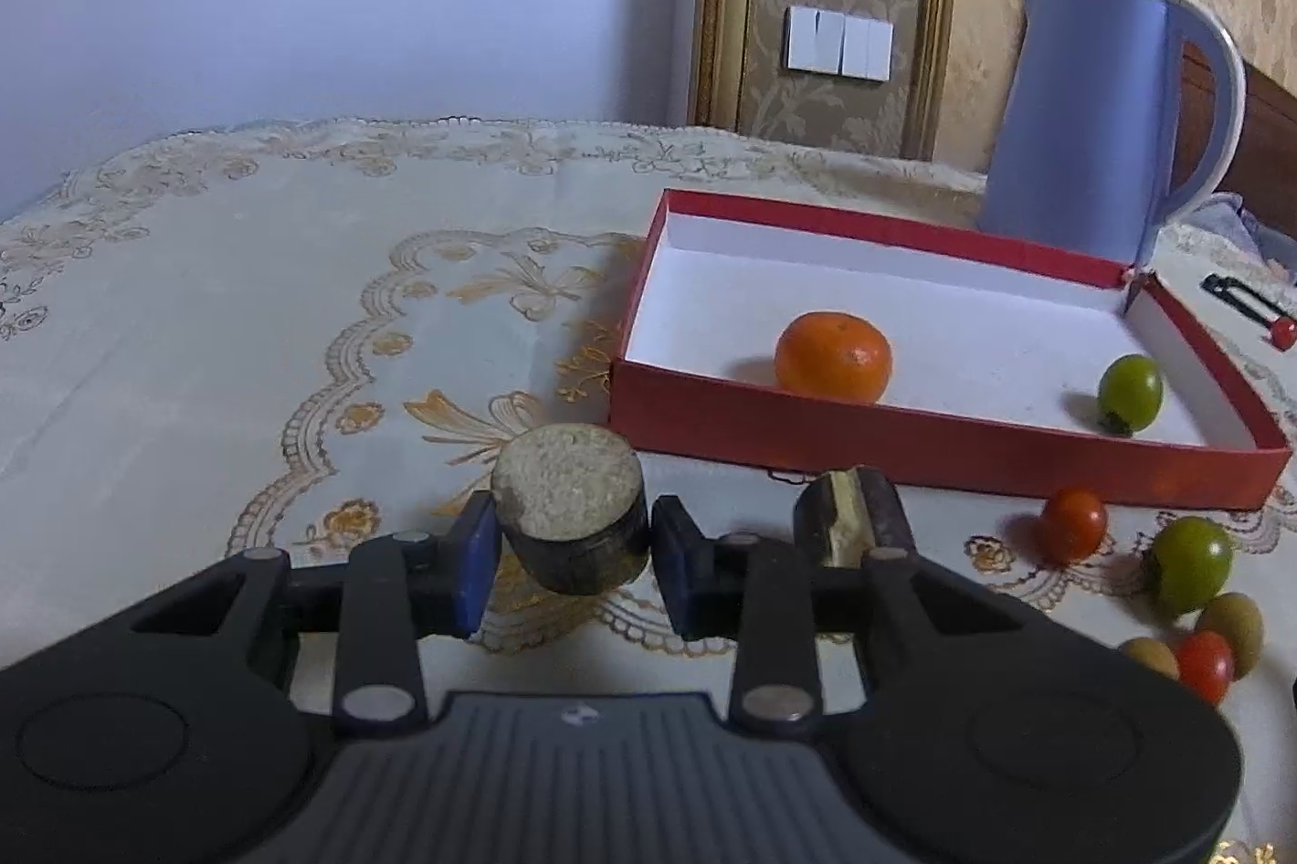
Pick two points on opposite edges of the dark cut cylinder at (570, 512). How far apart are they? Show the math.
True size ≈ 3.9 cm
Edges: (557, 423), (584, 595)
Apparent size = √((584 − 557)² + (595 − 423)²) = 174 px
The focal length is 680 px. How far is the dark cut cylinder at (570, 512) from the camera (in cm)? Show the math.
Depth = focal length × true size / apparent size = 680 × 3.9 / 174 = 15.2 cm
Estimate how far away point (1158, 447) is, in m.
0.179
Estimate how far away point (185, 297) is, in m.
0.316
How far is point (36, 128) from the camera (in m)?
0.785
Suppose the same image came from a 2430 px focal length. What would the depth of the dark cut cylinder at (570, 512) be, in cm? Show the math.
Depth = focal length × true size / apparent size = 2430 × 3.9 / 174 = 54.5 cm
